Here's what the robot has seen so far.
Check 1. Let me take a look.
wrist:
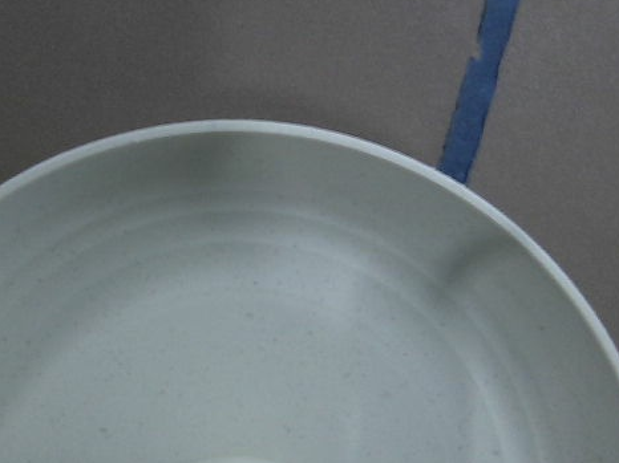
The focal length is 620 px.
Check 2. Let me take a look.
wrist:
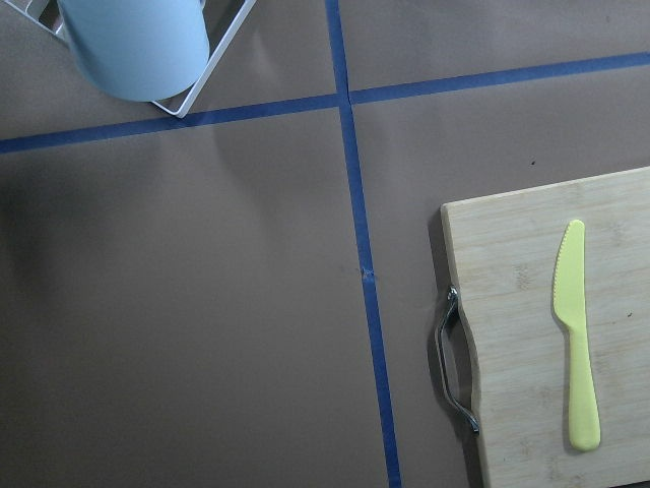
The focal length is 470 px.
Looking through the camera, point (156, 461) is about 36.4 cm away.
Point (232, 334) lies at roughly 36.2 cm from the camera.
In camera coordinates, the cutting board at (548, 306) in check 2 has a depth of 34.7 cm.
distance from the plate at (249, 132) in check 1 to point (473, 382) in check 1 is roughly 9.4 cm
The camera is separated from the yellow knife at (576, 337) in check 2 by 34.6 cm.
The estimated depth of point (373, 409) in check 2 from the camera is 36.6 cm.
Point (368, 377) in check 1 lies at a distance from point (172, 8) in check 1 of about 12.0 cm.
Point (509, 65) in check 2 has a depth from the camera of 35.5 cm.
